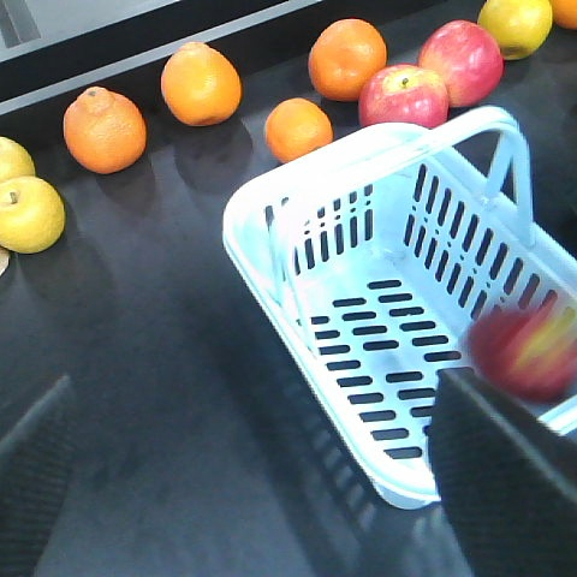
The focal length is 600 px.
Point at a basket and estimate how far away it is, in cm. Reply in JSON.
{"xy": [374, 243], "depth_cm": 60.0}
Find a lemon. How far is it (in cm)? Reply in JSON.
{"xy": [518, 24], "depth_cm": 69.0}
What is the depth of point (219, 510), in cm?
48.5
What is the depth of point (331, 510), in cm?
47.5
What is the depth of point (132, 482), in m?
0.506
